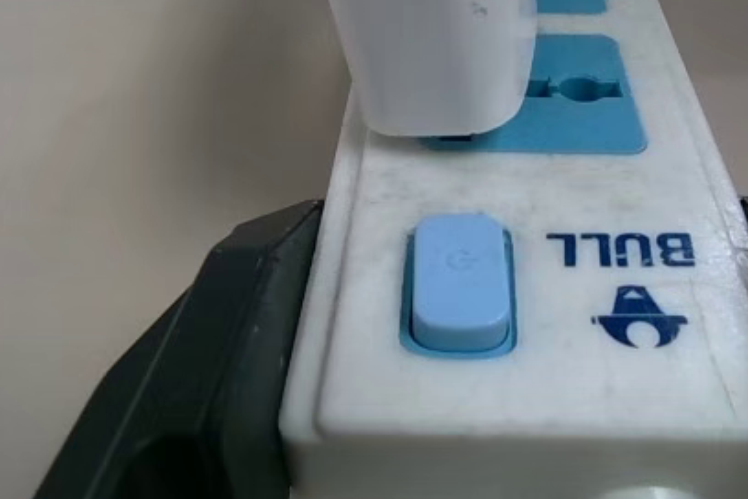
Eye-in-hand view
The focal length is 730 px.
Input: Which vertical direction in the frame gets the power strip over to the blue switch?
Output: up
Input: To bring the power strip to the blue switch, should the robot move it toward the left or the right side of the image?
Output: left
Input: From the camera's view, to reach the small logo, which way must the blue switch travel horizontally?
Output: right
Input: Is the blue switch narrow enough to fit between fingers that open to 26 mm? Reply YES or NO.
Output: YES
